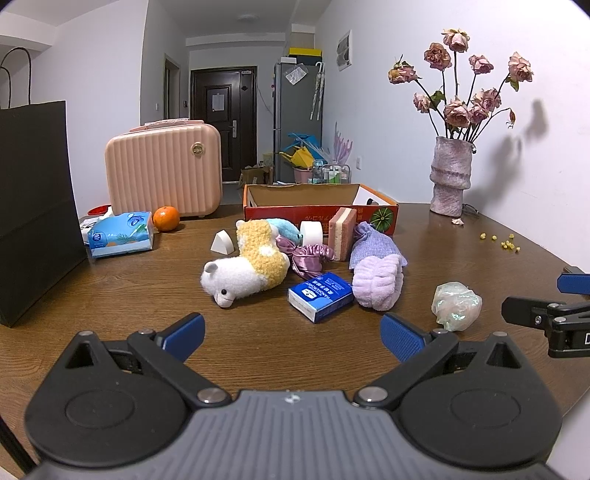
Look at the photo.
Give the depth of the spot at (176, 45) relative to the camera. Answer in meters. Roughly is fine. Maybe 2.99 meters.
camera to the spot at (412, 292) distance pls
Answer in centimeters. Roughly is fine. Roughly 38 centimeters from the viewpoint.
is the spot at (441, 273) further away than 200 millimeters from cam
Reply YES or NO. YES.
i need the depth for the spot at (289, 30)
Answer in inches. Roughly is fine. I'd estimate 122 inches.
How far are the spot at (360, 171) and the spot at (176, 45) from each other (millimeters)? Close to 3404 millimeters.
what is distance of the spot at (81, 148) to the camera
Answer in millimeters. Around 2195 millimeters.
